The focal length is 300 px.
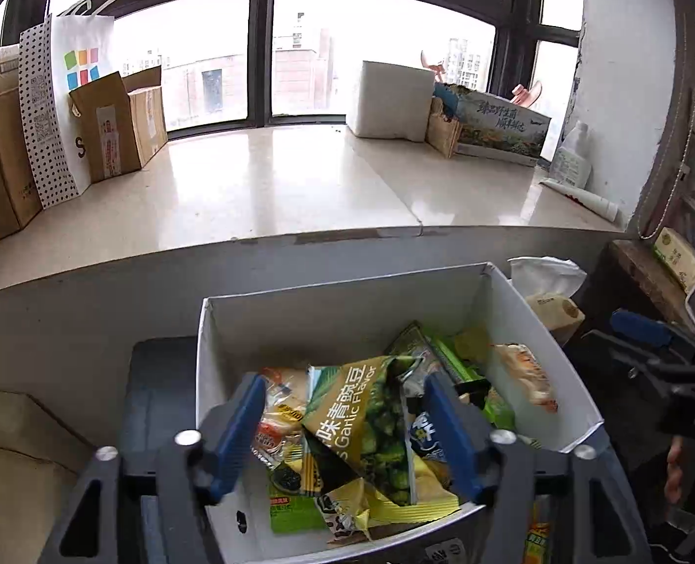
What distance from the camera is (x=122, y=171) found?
44.4 cm

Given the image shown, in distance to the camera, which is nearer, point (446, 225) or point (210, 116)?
point (446, 225)

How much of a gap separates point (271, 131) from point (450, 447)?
71.5 centimetres

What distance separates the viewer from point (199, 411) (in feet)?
0.51

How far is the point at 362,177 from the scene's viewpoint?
427 millimetres

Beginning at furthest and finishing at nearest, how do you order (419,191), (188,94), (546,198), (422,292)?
(188,94), (546,198), (419,191), (422,292)

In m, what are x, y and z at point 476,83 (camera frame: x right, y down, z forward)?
(0.404, -0.635, 0.744)

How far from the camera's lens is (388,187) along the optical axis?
0.41m

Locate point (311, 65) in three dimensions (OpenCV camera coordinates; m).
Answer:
(-0.093, -0.566, 0.636)

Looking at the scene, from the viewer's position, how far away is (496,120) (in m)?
0.55

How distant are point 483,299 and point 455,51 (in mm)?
808

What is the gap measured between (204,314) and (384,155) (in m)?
0.44

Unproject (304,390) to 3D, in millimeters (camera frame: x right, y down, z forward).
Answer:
(-36, 91, 241)

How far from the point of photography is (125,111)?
1.228ft

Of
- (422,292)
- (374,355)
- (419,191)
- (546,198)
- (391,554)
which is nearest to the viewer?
(391,554)

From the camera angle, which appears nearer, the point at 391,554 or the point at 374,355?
the point at 391,554

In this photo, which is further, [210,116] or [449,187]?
[210,116]

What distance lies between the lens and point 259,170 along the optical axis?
1.407 ft

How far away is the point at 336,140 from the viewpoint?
584 millimetres

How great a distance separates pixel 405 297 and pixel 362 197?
15.0cm

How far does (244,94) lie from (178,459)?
0.82 m

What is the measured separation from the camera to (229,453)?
71 millimetres

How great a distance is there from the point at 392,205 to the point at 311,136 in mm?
354
